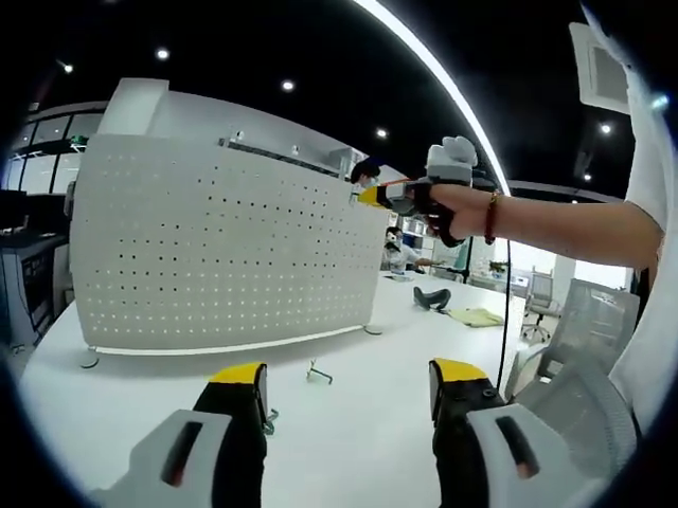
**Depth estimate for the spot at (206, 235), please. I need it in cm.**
roughly 31.9 cm

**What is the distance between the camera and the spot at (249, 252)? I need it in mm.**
roughly 377 mm

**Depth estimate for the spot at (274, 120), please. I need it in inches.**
roughly 102.0 in

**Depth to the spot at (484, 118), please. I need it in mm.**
roughly 2245 mm

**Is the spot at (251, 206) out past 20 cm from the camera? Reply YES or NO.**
YES

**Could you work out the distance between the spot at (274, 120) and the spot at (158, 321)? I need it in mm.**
roughly 3162 mm

